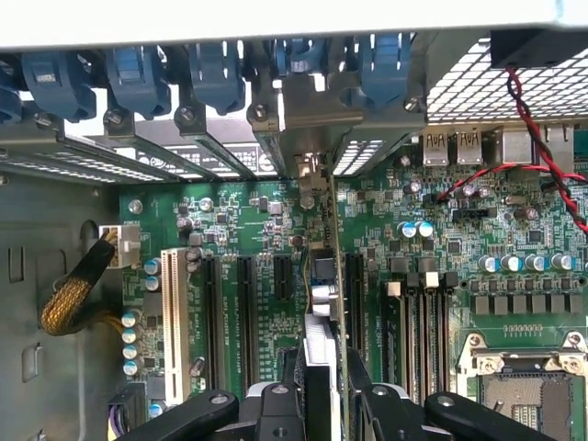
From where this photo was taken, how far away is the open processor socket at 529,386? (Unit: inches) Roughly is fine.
8 inches
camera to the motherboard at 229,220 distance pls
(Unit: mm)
211 millimeters
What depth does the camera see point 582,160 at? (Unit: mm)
202 millimeters
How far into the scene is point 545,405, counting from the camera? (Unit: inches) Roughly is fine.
8 inches
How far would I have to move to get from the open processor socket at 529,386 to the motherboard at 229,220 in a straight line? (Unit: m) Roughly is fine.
0.20 meters
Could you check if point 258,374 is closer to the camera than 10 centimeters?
no
